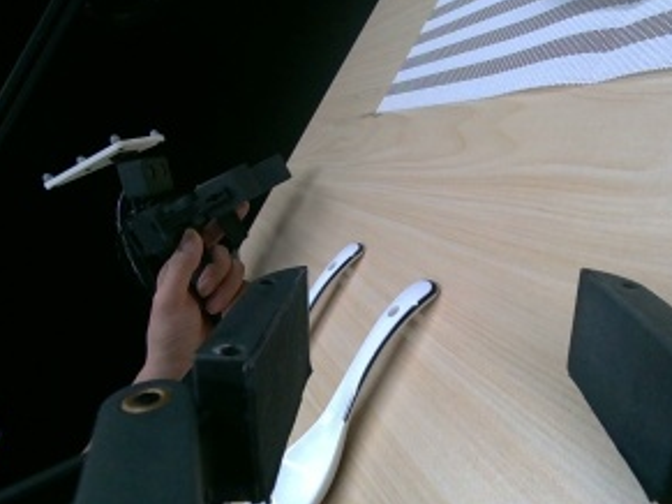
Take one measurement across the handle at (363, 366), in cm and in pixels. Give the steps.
Actual size ≈ 7.2 cm
Opposite edges: (329, 415), (426, 280)
Size in the image = √((426 - 329)² + (415 - 280)²) = 166 px
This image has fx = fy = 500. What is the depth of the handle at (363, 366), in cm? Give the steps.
Depth = focal length · actual size / size in the image = 500 · 7.2 / 166 = 21.7 cm
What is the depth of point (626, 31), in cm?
19.3
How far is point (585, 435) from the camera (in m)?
0.133
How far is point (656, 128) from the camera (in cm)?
16.0
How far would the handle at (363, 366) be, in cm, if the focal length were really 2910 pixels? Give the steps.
Depth = focal length · actual size / size in the image = 2910 · 7.2 / 166 = 126.2 cm
